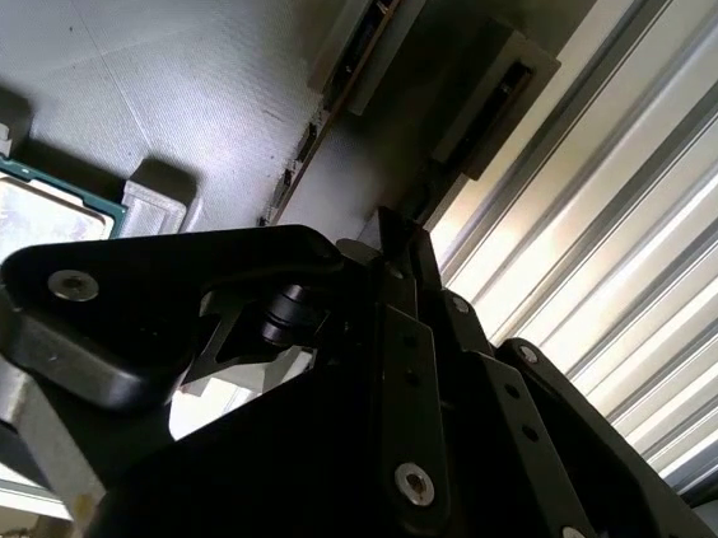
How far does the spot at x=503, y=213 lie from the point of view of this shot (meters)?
Approximately 0.170 m.
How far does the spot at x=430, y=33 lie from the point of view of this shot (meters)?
Approximately 0.133 m.
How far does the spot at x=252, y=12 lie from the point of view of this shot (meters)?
Approximately 0.128 m.
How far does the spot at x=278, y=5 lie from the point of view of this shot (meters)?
Approximately 0.127 m.
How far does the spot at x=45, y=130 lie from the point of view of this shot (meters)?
Approximately 0.142 m.
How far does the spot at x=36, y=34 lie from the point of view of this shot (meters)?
Approximately 0.128 m.
